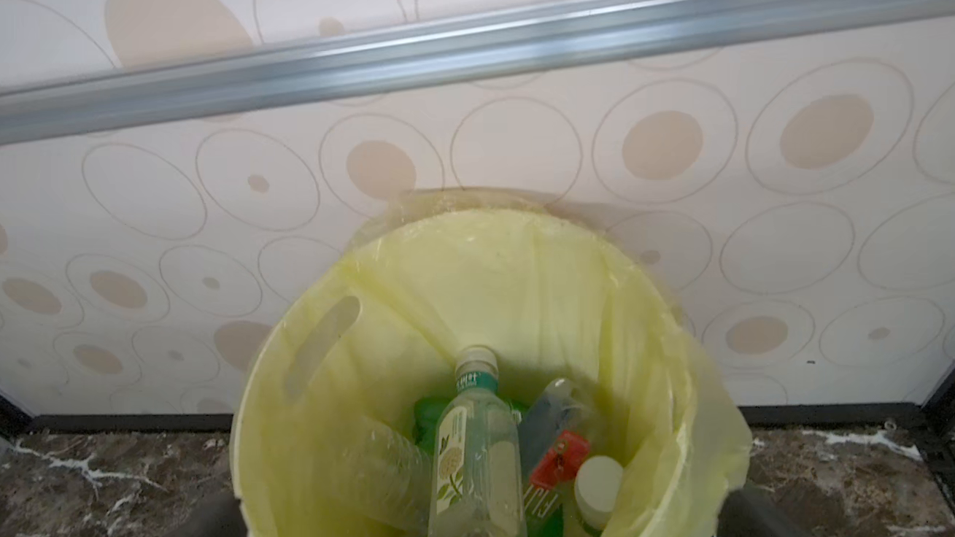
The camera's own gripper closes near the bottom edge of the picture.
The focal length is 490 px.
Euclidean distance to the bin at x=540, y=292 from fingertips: 32.0 centimetres.
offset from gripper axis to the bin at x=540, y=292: 5.3 centimetres to the right and 13.4 centimetres down.
